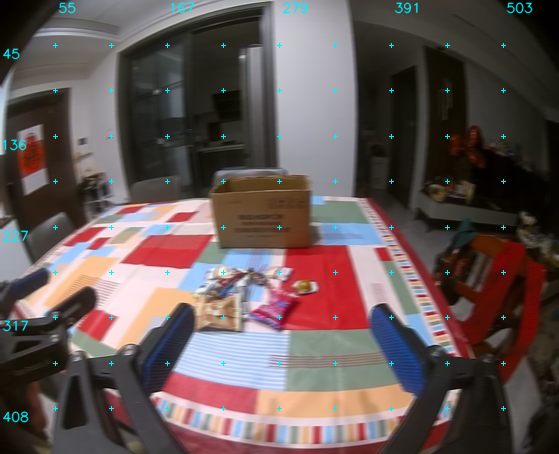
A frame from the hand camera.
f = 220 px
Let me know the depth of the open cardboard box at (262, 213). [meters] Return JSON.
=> {"result_m": 0.48}
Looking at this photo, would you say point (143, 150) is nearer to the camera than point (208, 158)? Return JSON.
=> {"result": true}
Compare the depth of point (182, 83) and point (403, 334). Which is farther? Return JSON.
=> {"result": "point (182, 83)"}
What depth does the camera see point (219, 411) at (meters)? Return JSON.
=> {"result_m": 0.20}
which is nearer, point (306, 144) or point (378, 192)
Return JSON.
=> {"result": "point (306, 144)"}
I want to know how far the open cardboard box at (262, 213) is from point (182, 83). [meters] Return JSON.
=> {"result_m": 1.71}
